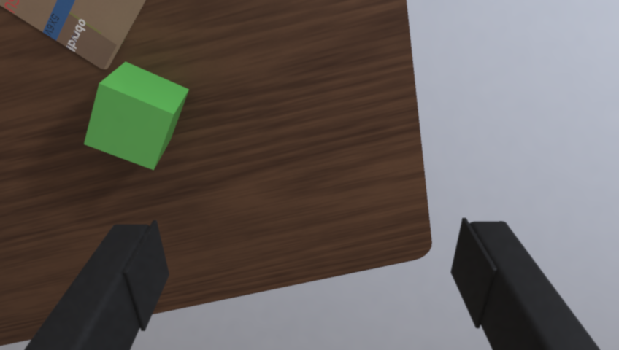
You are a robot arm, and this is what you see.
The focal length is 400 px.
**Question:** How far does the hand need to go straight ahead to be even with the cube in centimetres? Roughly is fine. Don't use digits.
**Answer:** eight centimetres

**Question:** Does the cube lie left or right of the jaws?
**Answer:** left

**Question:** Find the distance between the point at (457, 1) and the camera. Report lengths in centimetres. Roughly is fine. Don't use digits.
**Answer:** eighteen centimetres

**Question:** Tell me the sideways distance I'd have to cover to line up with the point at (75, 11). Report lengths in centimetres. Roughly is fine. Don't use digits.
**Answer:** ten centimetres left

